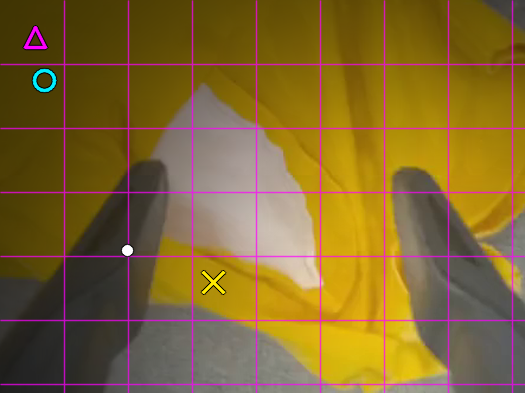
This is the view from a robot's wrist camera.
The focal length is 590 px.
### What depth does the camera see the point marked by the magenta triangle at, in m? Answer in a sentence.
The distance from the camera to the point marked by the magenta triangle is 0.190 m.

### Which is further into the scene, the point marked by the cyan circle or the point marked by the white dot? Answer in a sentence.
Between the point marked by the white dot and the point marked by the cyan circle, the one that lies farther from the camera is the point marked by the cyan circle.

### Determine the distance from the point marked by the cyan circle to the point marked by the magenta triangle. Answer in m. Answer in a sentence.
A string stretched from the point marked by the cyan circle to the point marked by the magenta triangle would measure 0.016 m.

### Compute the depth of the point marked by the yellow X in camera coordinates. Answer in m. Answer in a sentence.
The z-distance from the camera to the point marked by the yellow X is 0.166 m.

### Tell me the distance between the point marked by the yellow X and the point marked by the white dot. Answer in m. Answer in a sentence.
The direct distance between the point marked by the yellow X and the point marked by the white dot works out to 0.083 m.

